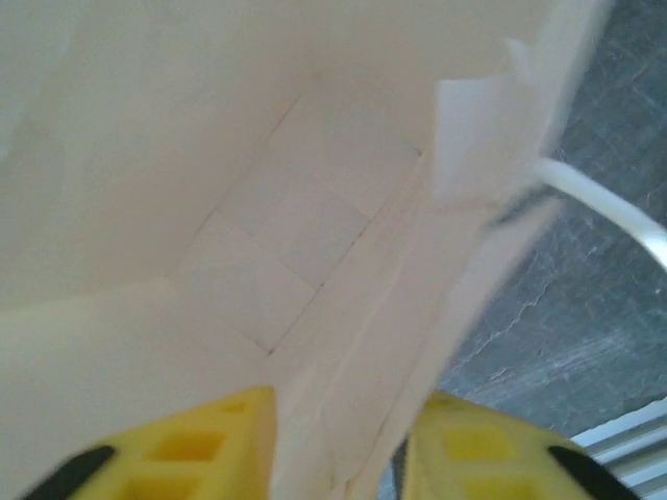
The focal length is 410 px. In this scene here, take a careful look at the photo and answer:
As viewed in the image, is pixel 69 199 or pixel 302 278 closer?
pixel 69 199

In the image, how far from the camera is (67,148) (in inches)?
6.41

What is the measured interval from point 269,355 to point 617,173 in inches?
12.19

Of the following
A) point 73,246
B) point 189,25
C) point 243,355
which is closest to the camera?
point 189,25

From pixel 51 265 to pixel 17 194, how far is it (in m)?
0.05

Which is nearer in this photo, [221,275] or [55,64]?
[55,64]

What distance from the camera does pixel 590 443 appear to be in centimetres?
31.6

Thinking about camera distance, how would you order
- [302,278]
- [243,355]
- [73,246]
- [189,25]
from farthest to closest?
[302,278] > [243,355] > [73,246] > [189,25]

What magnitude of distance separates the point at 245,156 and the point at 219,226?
0.06m

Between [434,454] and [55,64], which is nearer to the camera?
[434,454]

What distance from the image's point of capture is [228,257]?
1.094 feet

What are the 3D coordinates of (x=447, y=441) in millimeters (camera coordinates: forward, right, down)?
(69, 20, 32)

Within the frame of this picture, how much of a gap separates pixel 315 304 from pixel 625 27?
32.6 cm

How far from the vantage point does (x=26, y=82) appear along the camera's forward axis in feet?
0.43

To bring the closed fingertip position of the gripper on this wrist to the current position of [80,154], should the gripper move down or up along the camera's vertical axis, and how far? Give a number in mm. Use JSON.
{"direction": "up", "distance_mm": 75}

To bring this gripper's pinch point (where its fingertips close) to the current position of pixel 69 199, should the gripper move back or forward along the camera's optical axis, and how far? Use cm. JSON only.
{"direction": "forward", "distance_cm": 8.8}

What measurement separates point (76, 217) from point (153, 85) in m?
0.07

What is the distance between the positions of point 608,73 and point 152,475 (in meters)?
0.40

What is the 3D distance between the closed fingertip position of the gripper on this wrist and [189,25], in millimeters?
166

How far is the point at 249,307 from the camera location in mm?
333

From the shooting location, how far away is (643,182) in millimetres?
315

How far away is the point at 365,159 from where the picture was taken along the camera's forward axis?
32.3 centimetres

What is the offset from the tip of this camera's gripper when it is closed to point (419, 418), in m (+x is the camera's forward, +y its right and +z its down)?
(-0.022, 0.015, -0.005)

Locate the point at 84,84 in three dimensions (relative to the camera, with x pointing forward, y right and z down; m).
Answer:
(0.151, -0.091, -0.062)

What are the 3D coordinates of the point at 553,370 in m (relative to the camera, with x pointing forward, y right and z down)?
(0.319, 0.177, 0.094)

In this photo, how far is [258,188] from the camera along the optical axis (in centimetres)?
33.0

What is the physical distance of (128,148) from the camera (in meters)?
0.19
